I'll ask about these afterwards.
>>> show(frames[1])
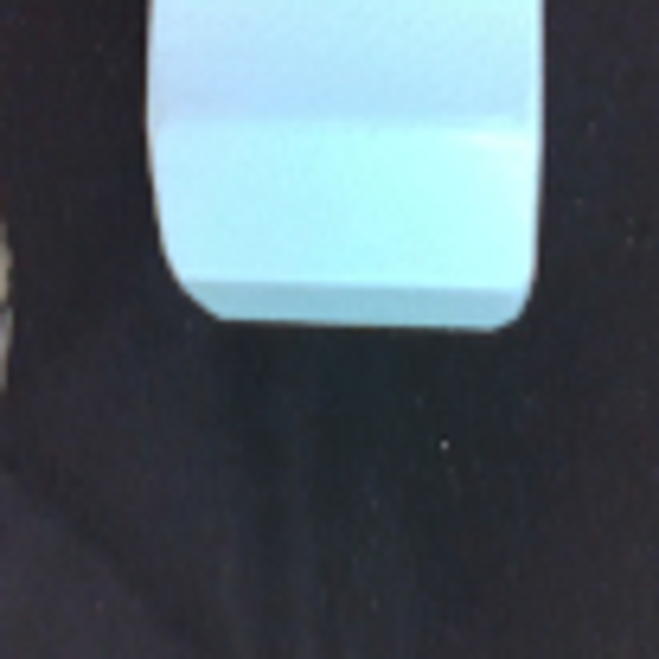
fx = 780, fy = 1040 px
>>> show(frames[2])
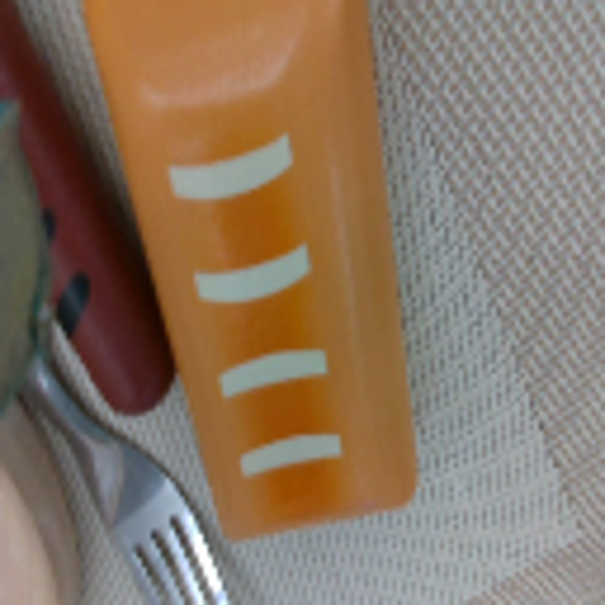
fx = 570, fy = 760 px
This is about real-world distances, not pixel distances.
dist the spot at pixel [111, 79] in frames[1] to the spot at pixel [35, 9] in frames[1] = 0.6 in
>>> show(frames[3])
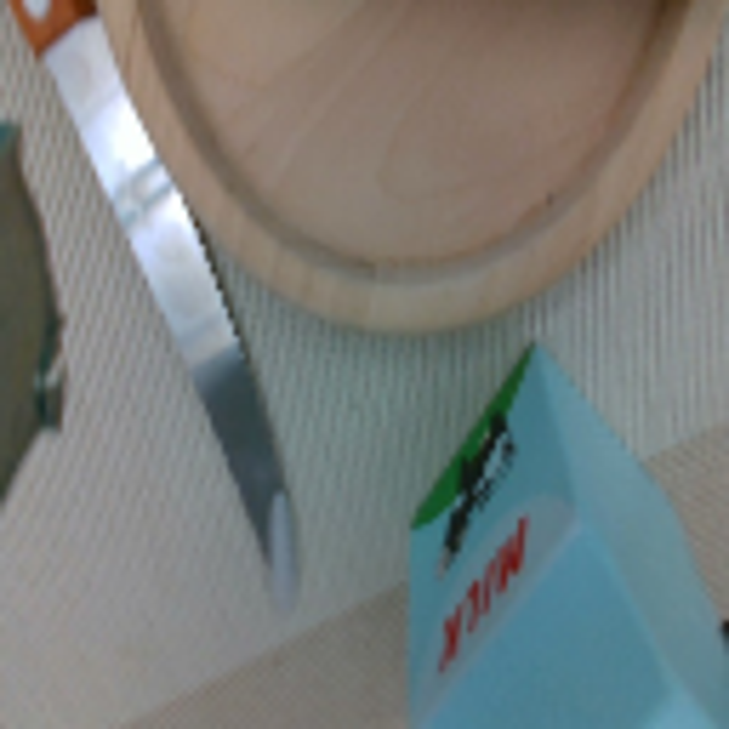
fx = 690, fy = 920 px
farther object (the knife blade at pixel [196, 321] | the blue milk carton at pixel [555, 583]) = the knife blade
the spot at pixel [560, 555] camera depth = 4.8 in
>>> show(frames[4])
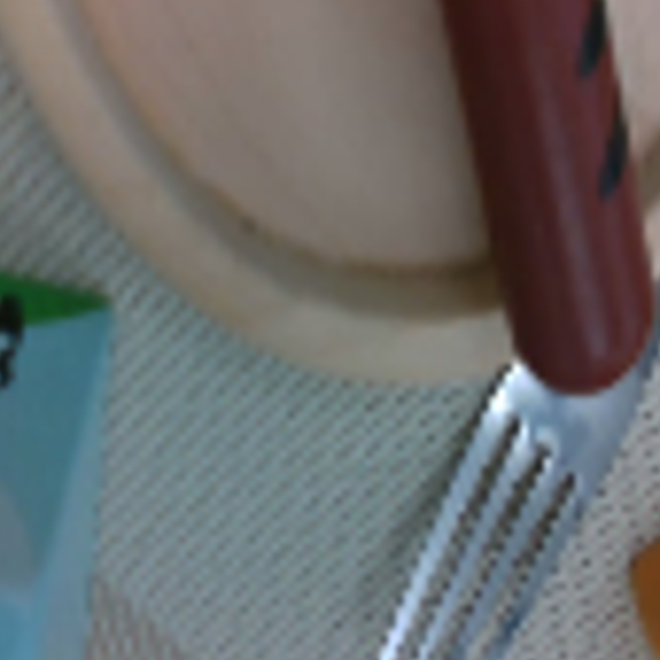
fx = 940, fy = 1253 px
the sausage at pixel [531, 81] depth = 4.5 in
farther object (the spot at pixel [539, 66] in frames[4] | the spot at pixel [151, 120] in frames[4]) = the spot at pixel [151, 120] in frames[4]
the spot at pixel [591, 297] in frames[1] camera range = 7.3 in
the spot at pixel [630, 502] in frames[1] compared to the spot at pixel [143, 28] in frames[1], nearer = the spot at pixel [143, 28] in frames[1]
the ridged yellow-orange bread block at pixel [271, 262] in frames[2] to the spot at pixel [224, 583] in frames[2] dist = 3.5 in
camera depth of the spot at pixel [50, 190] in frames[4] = 6.0 in
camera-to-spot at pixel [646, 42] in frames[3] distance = 5.5 in
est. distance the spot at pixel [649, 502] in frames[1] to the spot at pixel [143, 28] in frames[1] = 6.4 in
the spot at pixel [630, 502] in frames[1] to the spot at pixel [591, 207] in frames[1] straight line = 2.9 in
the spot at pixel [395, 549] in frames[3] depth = 7.3 in
